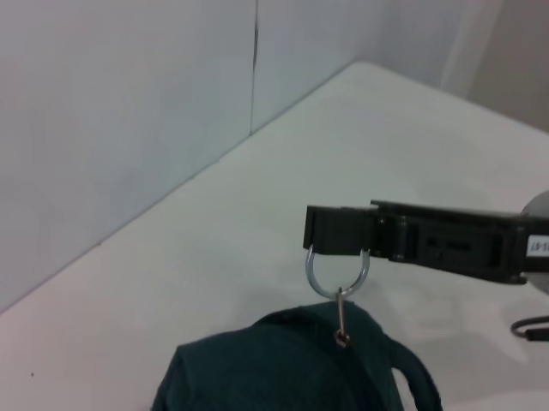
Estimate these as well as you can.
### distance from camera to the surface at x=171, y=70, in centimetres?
It's 46.5 cm away.

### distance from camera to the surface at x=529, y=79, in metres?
I'd estimate 1.212 m.

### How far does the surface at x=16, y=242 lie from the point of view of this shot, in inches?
It's about 16.8 in away.

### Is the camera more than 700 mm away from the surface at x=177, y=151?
No.

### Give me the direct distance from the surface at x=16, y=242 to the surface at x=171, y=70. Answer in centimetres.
It comes to 19.5 cm.

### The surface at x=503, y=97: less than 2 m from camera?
Yes.

